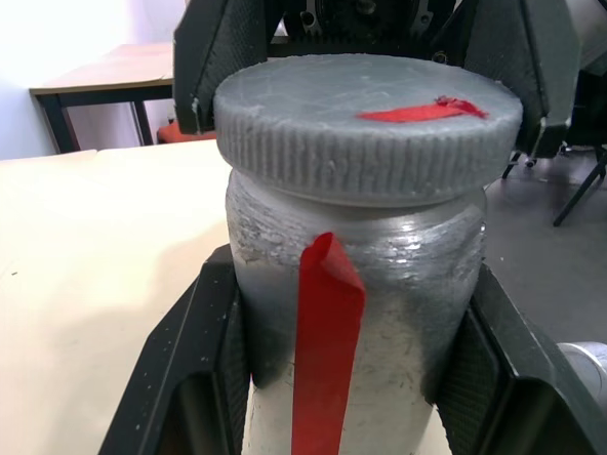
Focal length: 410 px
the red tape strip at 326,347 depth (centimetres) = 6
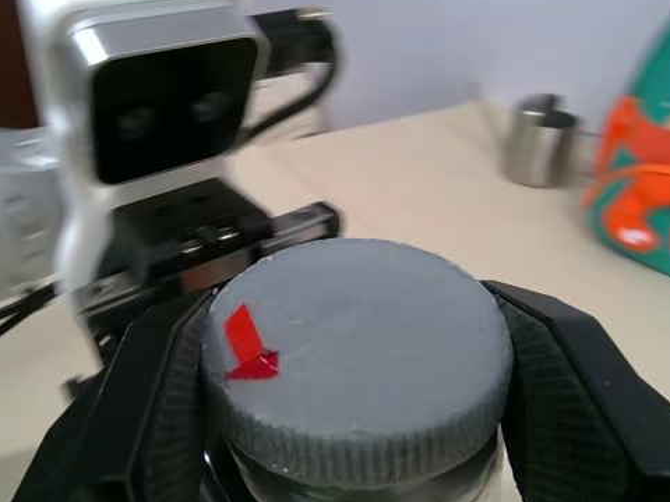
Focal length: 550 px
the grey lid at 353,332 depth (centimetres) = 8
